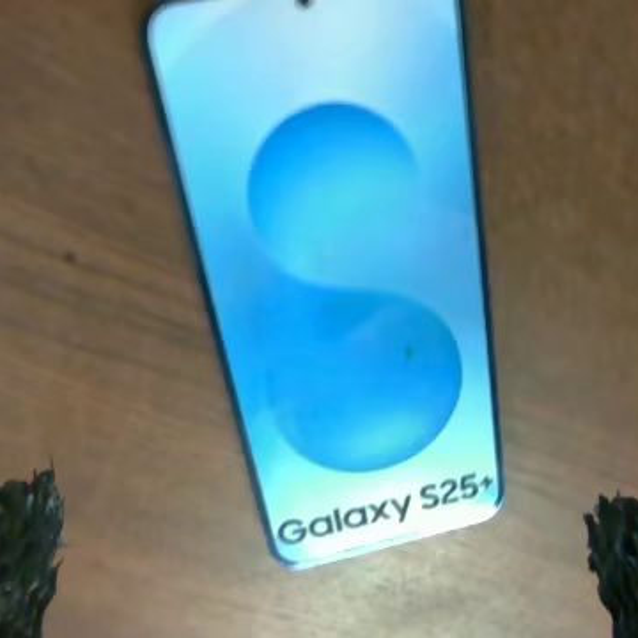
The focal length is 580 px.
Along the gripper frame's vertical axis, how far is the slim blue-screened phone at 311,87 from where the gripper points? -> up by 61 millimeters
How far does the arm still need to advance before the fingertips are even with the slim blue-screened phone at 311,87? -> around 78 millimeters
